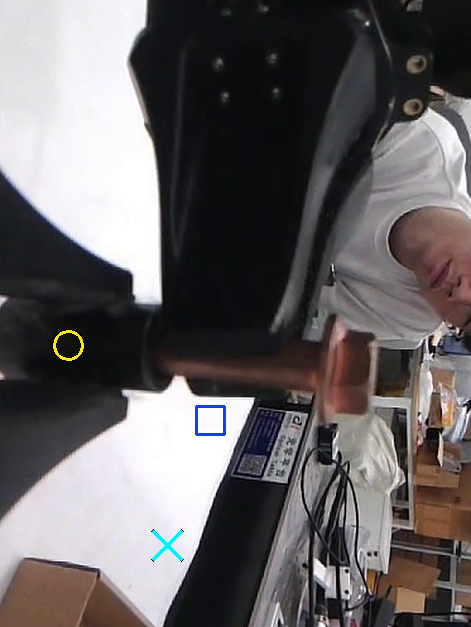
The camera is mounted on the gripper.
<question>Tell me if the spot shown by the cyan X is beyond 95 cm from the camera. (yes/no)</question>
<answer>No</answer>
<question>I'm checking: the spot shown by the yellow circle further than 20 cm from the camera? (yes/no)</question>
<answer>No</answer>
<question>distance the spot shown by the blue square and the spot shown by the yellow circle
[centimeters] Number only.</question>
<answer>48.1</answer>
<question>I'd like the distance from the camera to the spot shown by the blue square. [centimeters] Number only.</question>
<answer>58.1</answer>
